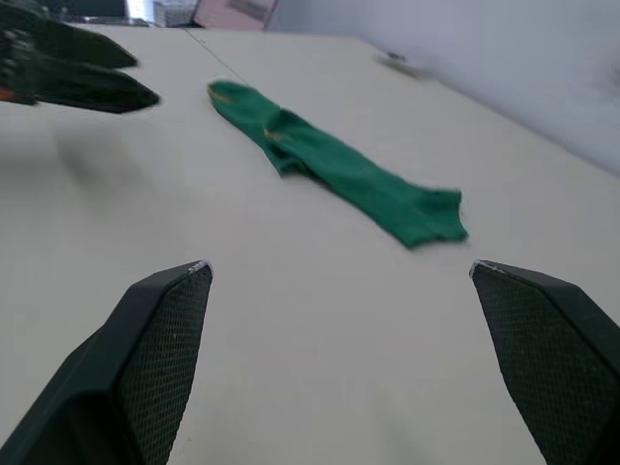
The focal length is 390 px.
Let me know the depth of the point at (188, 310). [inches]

3.3 in.

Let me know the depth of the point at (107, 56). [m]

0.278 m.

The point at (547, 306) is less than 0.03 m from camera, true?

No.

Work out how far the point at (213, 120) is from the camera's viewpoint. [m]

0.449 m.

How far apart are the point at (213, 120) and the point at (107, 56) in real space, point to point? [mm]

174 mm.

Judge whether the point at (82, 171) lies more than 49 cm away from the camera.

No.

